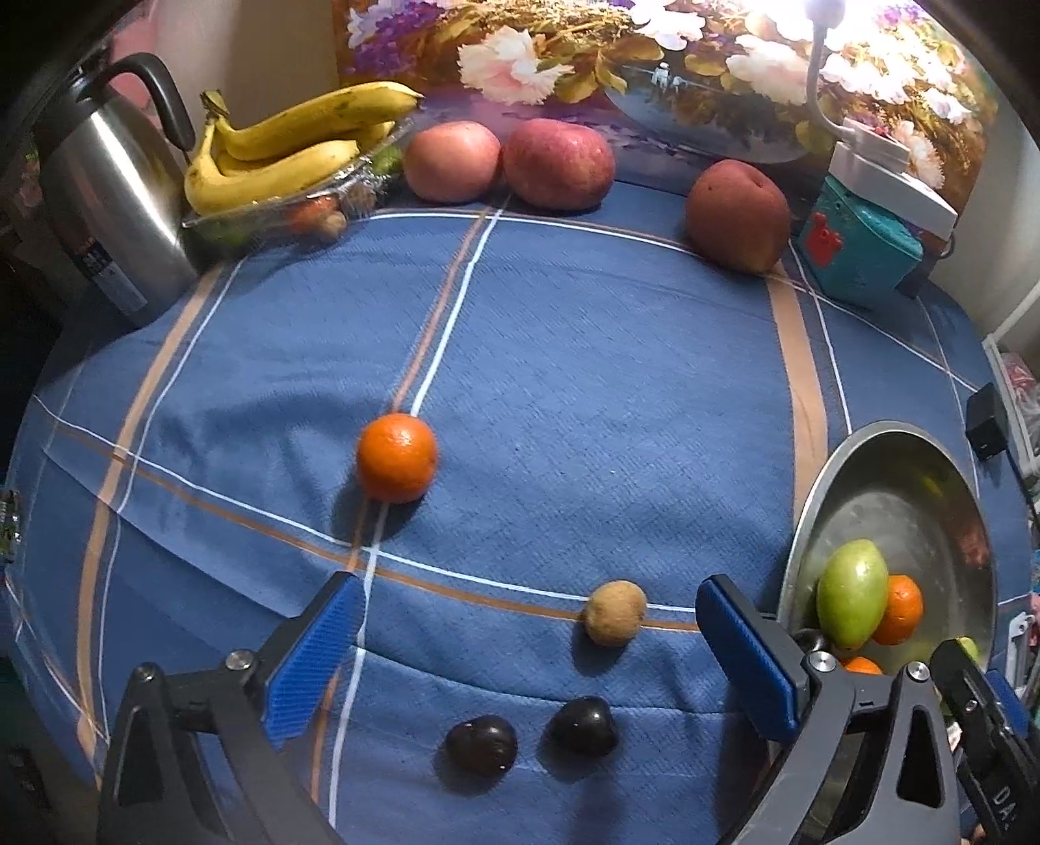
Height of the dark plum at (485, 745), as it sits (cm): 1.7
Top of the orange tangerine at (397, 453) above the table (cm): 3.0
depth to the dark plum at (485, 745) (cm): 11.6
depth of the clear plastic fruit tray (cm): 21.3
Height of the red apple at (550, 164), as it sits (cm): 5.5
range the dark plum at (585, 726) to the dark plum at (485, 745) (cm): 3.7
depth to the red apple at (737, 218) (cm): 18.7
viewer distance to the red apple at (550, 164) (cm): 20.6
